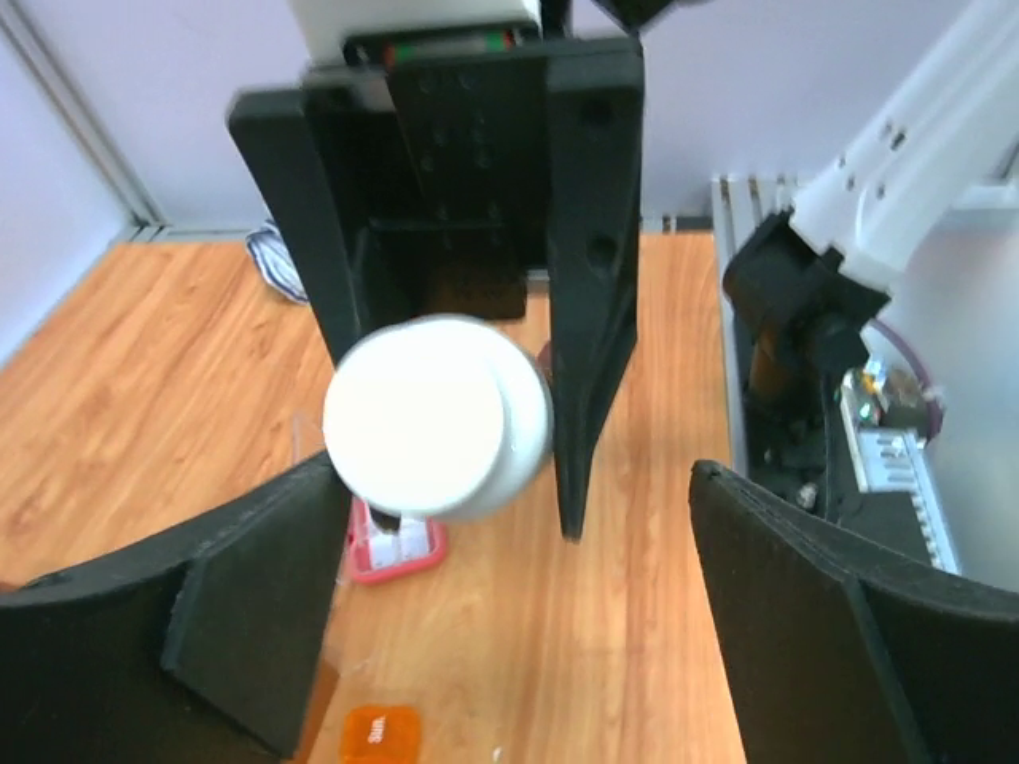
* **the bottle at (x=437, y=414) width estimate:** 5.2cm
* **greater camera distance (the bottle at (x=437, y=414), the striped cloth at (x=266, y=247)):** the striped cloth
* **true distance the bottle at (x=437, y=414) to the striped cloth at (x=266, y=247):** 63.0cm
